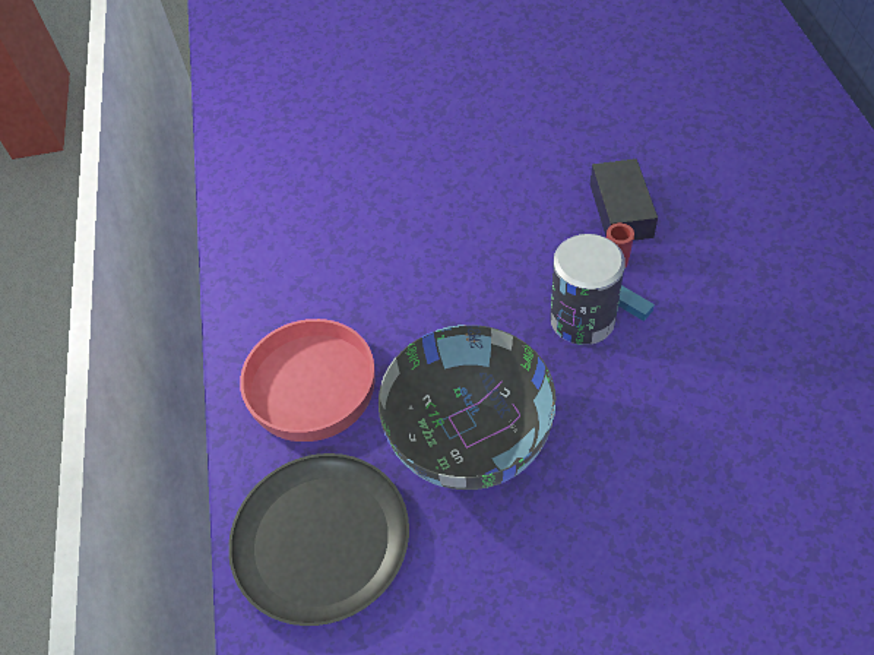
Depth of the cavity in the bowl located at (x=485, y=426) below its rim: 8.3 centimetres
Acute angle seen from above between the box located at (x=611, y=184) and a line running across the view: 83°
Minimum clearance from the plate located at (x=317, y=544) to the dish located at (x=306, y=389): 2.2 centimetres
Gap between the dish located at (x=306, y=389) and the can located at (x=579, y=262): 20.5 centimetres
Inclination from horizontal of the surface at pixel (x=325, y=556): 0°
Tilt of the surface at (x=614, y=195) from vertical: 90°
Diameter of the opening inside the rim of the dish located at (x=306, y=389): 13.8 centimetres
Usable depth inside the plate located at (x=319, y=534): 1.3 centimetres
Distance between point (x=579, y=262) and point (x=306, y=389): 32.7 centimetres
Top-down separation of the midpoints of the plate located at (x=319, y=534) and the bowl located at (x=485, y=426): 18.3 centimetres
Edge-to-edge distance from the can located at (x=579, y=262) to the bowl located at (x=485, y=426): 7.5 centimetres
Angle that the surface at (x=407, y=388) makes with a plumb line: 27°
